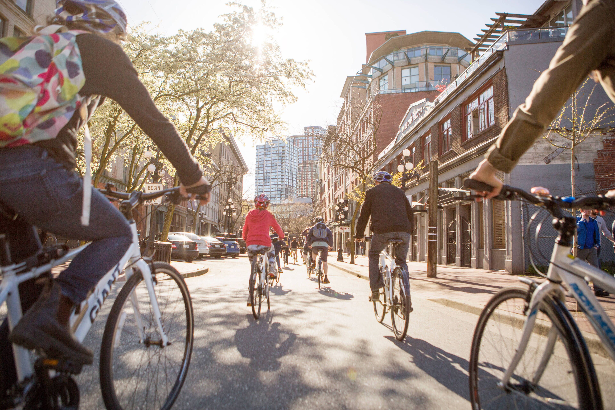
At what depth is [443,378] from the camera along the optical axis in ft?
9.91

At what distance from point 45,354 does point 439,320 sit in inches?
200

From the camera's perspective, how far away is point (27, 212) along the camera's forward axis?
57.1 inches

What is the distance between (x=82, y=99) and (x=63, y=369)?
3.55 ft

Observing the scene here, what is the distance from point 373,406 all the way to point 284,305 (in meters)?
4.05

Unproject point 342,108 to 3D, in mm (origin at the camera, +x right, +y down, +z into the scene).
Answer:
(2460, -6772, 27047)

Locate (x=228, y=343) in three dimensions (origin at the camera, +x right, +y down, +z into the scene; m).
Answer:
(-0.80, 1.38, 3.86)

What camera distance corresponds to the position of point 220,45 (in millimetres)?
16406

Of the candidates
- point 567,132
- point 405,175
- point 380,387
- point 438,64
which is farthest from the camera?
point 438,64

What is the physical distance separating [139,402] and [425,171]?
23.4 metres

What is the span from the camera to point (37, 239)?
1705 mm

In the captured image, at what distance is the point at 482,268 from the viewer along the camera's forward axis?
1645cm

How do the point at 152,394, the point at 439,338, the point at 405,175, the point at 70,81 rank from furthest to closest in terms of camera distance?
the point at 405,175 → the point at 439,338 → the point at 152,394 → the point at 70,81

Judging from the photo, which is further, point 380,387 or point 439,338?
point 439,338

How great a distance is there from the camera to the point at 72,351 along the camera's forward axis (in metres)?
1.47

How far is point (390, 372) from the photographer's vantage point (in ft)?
10.3

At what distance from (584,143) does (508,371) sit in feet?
50.3

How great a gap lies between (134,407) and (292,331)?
2.64 m

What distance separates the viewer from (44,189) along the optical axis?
1439 mm

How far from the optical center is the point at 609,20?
4.86ft

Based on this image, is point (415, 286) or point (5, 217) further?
point (415, 286)

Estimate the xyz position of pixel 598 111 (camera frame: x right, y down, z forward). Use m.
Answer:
(10.53, -3.38, 13.91)
